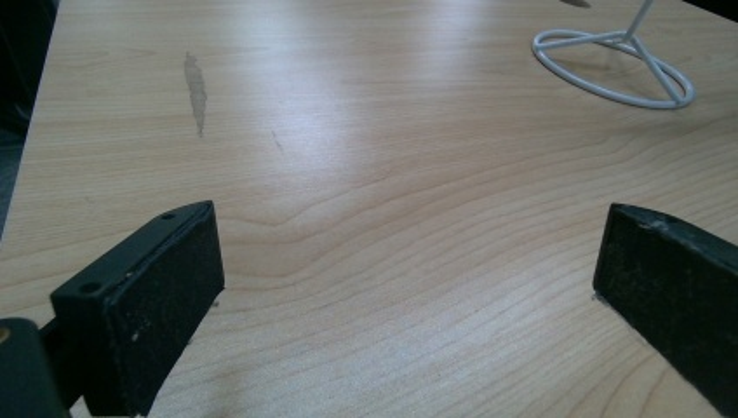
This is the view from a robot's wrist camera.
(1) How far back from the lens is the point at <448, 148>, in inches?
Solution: Approximately 8.1 in
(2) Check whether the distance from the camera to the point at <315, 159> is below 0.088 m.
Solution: No
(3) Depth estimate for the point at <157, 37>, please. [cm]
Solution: Approximately 24.5 cm
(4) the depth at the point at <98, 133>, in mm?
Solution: Approximately 173 mm
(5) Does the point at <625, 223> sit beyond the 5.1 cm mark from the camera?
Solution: Yes
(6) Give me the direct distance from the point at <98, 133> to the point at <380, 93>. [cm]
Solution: Approximately 15.2 cm
